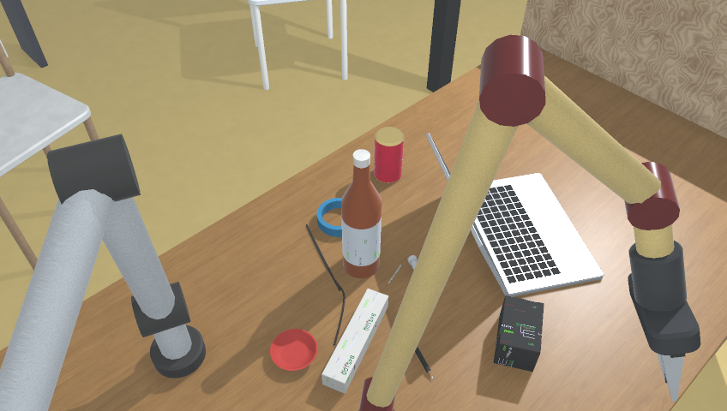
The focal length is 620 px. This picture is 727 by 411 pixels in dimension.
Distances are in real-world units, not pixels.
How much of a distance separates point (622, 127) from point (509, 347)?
2.633ft

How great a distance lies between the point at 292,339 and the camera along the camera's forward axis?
115.5 centimetres

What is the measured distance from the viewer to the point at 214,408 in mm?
1066

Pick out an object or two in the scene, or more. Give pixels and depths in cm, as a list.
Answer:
- can [388,154]: 138.2 cm
- bowl [293,349]: 114.1 cm
- laptop [528,236]: 132.2 cm

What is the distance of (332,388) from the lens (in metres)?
1.091

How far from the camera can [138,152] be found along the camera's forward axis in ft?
8.601

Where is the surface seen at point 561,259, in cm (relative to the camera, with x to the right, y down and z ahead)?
(41.0, 11.2, 128.0)

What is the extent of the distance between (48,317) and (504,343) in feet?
2.407

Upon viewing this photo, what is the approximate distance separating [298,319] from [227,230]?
284 mm

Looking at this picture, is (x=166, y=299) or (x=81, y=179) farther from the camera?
(x=166, y=299)

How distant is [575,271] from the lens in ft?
4.129

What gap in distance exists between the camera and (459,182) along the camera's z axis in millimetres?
590

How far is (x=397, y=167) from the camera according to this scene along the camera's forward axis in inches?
55.86

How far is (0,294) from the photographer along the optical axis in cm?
211.7

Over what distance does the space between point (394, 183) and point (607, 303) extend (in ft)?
1.731

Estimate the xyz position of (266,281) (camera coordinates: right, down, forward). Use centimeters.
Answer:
(-19.7, 15.3, 125.4)

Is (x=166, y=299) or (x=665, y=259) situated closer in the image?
(x=665, y=259)

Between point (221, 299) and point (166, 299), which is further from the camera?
point (221, 299)
